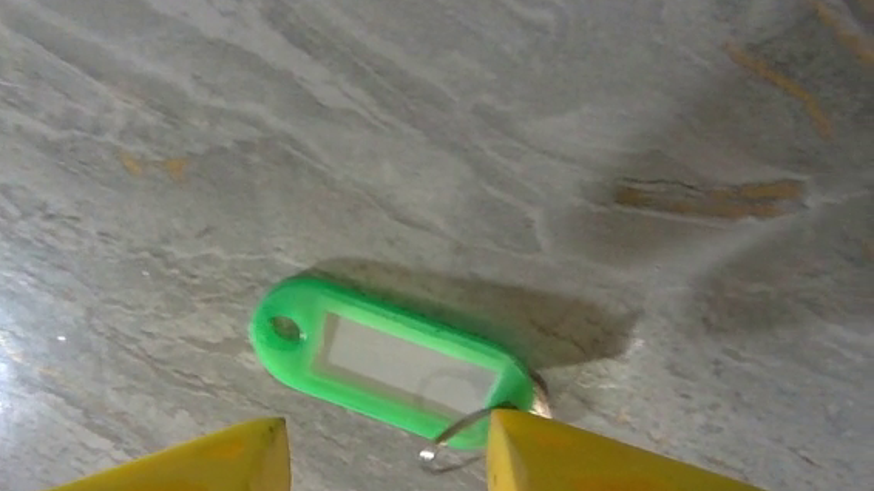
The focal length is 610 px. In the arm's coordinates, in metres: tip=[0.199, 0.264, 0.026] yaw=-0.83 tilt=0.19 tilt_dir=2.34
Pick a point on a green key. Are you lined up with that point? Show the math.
Green key: at (388, 362)
Going straight down, the gripper lands at: (401, 385)
Gap right in the picture ≈ -0.002 m
Gap up in the picture ≈ 0.005 m
Picture right, in the arm's axes = (cos(yaw), sin(yaw)) = (cos(-0.83), sin(-0.83)) = (0.675, -0.738)
Picture up, in the arm's axes = (-sin(yaw), cos(yaw)) = (0.738, 0.675)
Move = gap right × picture right + gap up × picture up = -0.002 × (0.675, -0.738) + 0.005 × (0.738, 0.675) = (0.002, 0.005) m
Goal = tip + move = (0.199, 0.264) + (0.002, 0.005) = (0.201, 0.269) m
Distance to move = √(0.002² + 0.005²) = 0.005 m
Lined up (within 0.02 m)? 0.005 < 0.02, so yes
